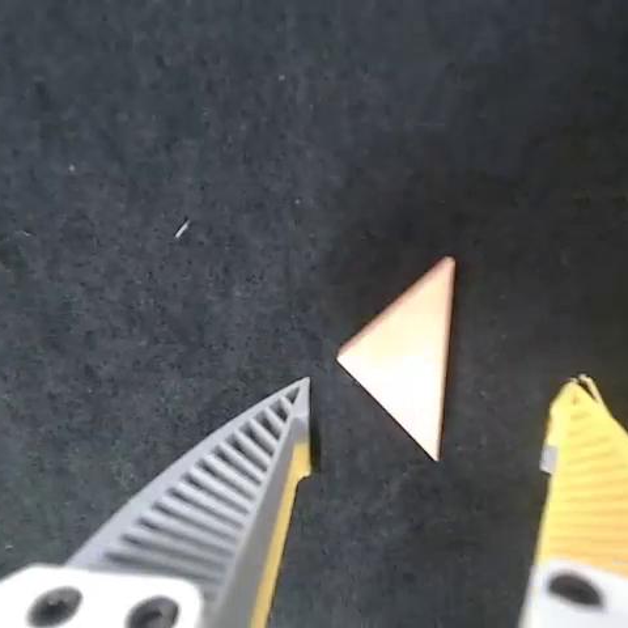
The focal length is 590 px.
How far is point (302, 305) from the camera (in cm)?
13.9
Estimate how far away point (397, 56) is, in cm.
12.2
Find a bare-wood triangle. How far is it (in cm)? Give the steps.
Location: (407, 355)
Endpoints: (338, 350), (447, 359)
Size in pixels = √((447 - 338)² + (359 - 350)²) = 109 px
Actual size ≈ 2.6 cm
Distance = focal length · actual size / size in pixels = 590 · 2.6 / 109 = 14.1 cm
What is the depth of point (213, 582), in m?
0.08
